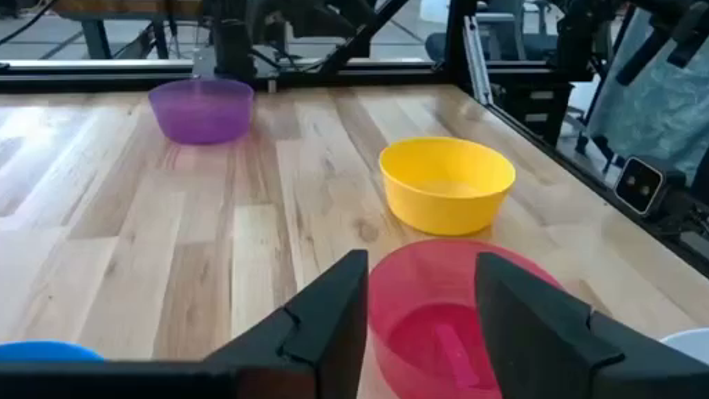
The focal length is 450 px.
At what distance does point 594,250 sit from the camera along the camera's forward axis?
14.64 inches

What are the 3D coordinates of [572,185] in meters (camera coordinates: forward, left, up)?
(0.475, -0.239, 0.015)

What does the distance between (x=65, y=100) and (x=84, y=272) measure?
44.4 cm

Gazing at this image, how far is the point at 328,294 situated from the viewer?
0.264 feet

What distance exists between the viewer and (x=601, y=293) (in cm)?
32.5

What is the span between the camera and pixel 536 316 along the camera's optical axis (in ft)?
0.232

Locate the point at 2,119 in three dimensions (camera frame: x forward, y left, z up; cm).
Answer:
(59.7, 44.9, 10.2)

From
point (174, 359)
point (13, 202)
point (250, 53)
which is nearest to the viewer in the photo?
point (174, 359)

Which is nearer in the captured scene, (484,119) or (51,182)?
(51,182)

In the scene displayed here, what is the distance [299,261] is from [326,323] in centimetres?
28.8

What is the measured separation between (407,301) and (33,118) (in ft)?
1.853

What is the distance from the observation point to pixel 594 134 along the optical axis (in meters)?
2.820

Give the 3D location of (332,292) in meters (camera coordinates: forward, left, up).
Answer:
(0.082, 0.004, -0.017)

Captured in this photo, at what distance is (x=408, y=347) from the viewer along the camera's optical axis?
0.923ft

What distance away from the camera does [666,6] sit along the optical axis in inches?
30.19

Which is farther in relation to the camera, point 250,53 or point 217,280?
point 250,53

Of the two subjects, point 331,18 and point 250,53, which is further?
point 250,53

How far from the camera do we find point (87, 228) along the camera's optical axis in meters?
0.388

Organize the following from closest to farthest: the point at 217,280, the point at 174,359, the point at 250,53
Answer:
the point at 174,359, the point at 217,280, the point at 250,53

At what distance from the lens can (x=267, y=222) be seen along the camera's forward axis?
0.398 meters

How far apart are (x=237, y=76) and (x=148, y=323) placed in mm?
492

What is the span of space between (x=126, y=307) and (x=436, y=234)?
0.240 meters

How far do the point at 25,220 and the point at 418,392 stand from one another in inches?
14.28
